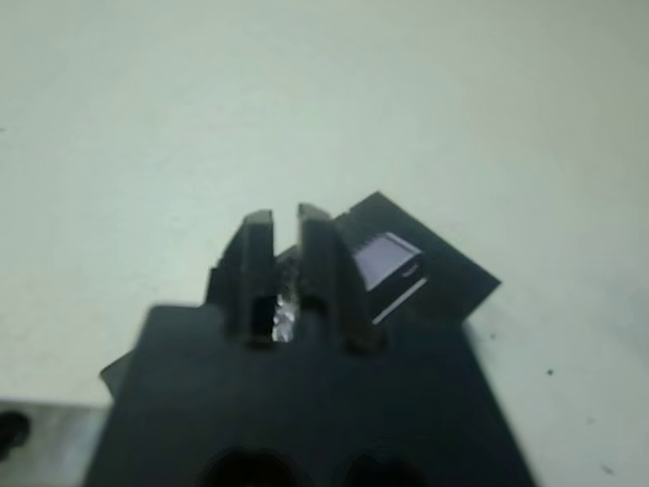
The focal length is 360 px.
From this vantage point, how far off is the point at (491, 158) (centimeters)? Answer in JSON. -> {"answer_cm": 19.1}
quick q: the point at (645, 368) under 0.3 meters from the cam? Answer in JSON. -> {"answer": true}
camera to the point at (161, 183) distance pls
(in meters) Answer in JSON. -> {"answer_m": 0.152}
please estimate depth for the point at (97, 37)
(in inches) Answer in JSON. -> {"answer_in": 8.8}
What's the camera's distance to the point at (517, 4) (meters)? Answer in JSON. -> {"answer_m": 0.339}
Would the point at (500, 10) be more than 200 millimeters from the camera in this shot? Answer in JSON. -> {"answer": true}
